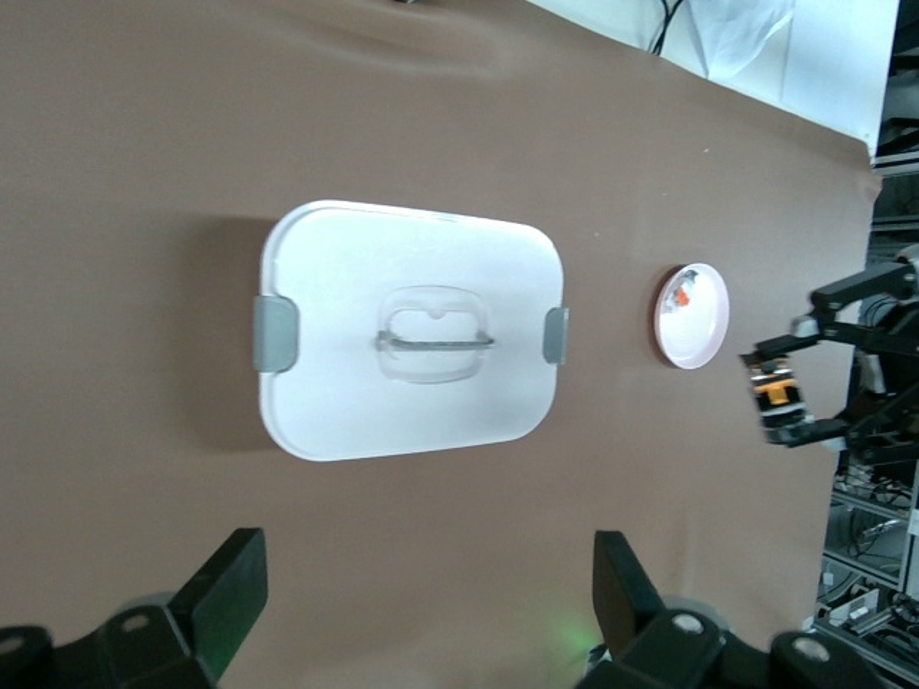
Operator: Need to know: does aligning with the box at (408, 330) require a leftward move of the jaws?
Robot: Yes.
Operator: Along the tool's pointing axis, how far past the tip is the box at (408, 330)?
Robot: Roughly 38.1 cm.
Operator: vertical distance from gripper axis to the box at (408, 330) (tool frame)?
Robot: About 4.8 cm up.
